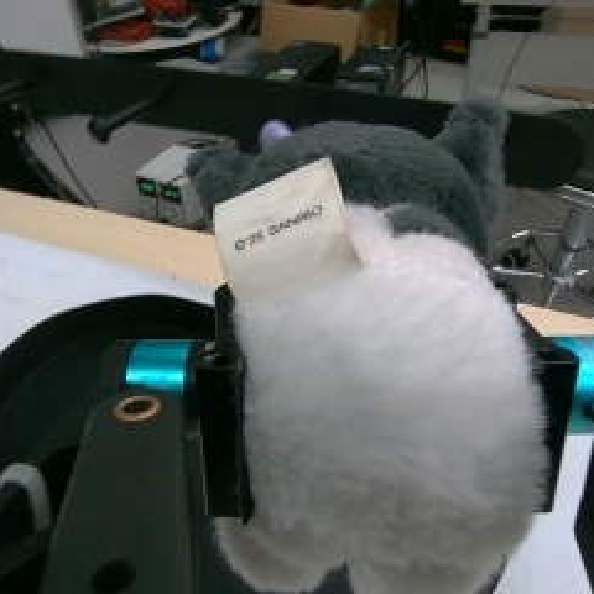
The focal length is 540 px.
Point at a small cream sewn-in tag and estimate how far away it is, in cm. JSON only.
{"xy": [283, 231], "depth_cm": 8.3}
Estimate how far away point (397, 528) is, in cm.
7.0
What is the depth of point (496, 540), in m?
0.07
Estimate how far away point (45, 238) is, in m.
0.49
